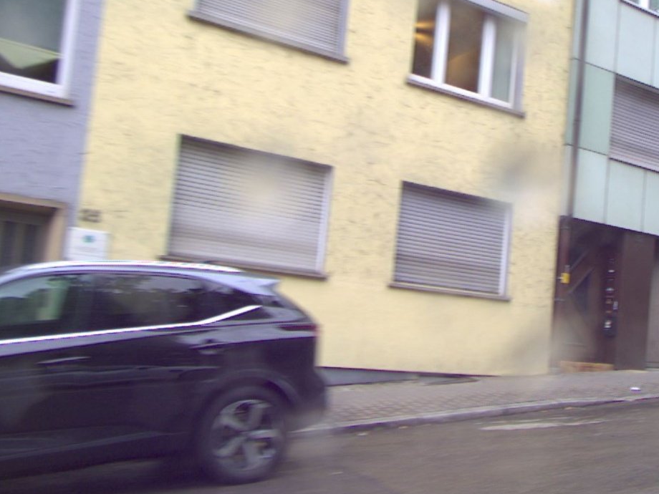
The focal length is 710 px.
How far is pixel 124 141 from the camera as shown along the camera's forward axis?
8.19 meters

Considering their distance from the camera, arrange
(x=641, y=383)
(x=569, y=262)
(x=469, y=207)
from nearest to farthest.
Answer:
(x=641, y=383), (x=469, y=207), (x=569, y=262)

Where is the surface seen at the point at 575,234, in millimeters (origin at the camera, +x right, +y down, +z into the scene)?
(4117, -202, 11414)

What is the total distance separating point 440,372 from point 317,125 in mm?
3655

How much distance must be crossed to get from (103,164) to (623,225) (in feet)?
26.8

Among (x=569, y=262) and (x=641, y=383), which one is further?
(x=569, y=262)

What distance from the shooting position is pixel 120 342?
16.1 ft

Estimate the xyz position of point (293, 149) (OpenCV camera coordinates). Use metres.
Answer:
(-0.44, -1.20, 9.16)

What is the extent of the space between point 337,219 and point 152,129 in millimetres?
2494

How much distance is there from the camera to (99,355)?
4.92 m

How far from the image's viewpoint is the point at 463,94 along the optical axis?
10.1 m

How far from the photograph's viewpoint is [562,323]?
40.4 feet

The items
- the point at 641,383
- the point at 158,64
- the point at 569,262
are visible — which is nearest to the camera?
the point at 158,64

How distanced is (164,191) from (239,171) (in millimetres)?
954

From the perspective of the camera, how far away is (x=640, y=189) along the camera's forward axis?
11549 millimetres

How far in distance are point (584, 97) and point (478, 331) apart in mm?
4106

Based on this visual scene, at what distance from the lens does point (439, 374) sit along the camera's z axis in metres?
9.57

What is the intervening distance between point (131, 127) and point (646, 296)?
8.99 m

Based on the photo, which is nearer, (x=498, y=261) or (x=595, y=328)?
(x=498, y=261)

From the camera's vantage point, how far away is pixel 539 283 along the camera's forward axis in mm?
10704

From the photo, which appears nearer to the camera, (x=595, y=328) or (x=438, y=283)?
(x=438, y=283)

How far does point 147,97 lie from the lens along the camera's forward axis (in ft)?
27.2

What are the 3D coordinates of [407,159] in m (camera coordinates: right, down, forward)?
(1.10, -1.16, 9.72)
